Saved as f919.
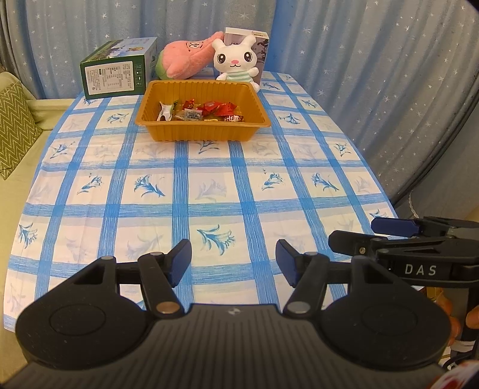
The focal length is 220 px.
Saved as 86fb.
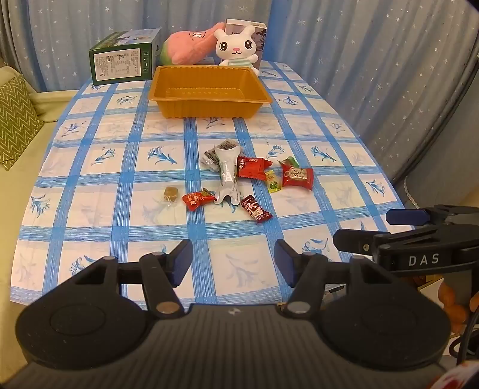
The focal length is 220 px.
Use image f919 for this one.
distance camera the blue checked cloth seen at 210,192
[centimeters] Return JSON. {"value_cm": 39.7}
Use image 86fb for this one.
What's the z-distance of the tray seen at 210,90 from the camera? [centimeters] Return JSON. {"value_cm": 58.9}
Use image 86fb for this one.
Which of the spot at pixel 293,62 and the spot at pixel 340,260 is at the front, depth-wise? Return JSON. {"value": "spot at pixel 340,260"}
